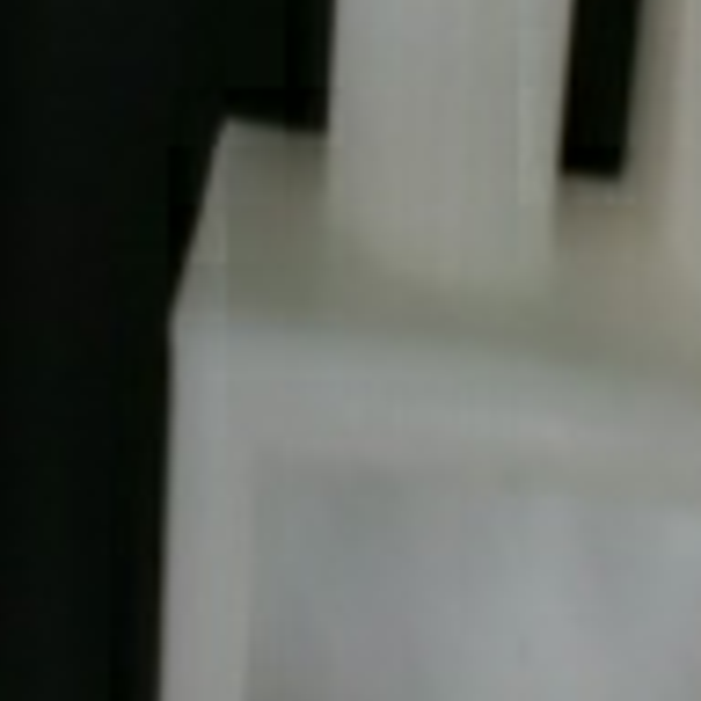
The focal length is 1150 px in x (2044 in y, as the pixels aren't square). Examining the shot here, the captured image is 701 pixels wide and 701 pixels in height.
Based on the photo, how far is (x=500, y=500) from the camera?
9.0cm

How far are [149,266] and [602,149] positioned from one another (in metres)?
0.03

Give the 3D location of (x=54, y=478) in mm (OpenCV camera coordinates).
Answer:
(-23, 6, 90)

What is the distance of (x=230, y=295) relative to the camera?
6.4 centimetres

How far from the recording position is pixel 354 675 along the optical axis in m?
0.09

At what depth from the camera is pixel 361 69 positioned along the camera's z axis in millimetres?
72

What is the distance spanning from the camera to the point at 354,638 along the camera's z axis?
0.09m

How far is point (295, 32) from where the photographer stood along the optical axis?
0.08 m

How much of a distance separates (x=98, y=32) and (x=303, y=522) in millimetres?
26

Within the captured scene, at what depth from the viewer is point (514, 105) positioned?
2.80 inches

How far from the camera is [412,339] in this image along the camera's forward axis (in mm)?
63

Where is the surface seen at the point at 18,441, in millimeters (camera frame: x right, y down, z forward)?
(-26, 4, 89)

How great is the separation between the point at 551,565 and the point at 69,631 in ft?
0.12

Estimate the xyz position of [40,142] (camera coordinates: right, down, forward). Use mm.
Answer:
(-23, -9, 85)

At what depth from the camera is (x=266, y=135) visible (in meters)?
0.09

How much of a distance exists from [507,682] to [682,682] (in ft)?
0.05

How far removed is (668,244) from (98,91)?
0.04 m
